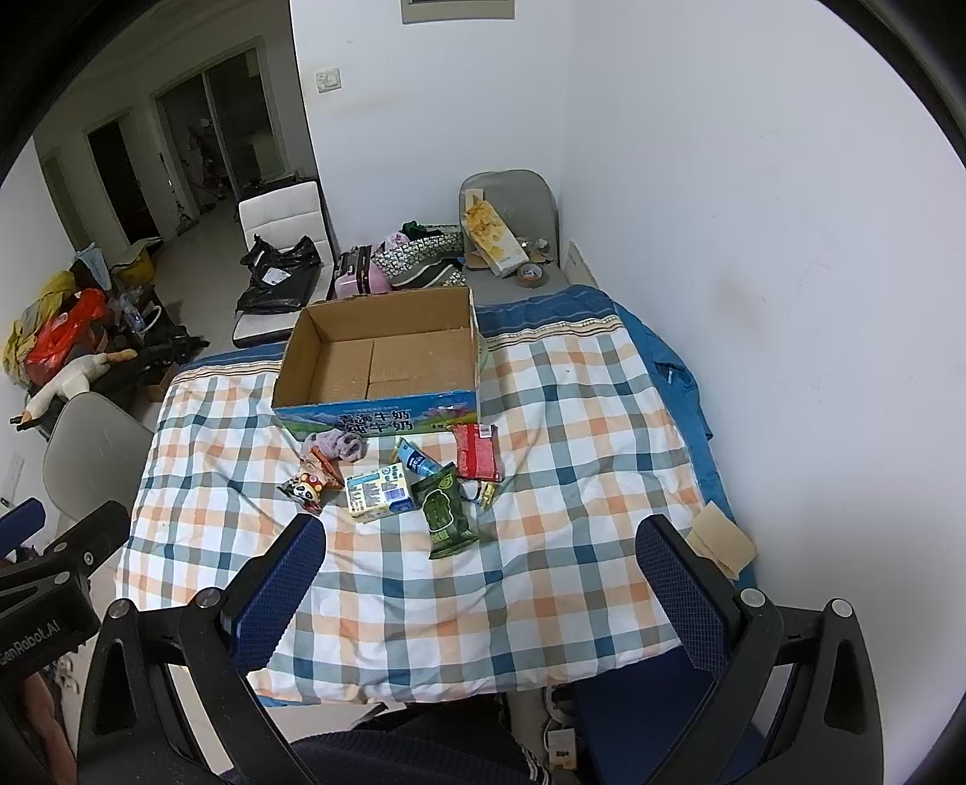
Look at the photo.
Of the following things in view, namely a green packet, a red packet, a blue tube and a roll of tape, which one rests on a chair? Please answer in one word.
Tape

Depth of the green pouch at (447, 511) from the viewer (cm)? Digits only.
48.6

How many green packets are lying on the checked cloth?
One green packet

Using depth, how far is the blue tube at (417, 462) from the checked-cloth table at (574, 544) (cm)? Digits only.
26.4

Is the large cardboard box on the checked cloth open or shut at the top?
The large cardboard box is open at the top.

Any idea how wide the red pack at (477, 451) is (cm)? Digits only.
6.3

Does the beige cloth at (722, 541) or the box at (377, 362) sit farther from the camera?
box

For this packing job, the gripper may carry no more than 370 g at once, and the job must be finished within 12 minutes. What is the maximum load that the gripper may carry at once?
The gripper may carry no more than 370 g at once.

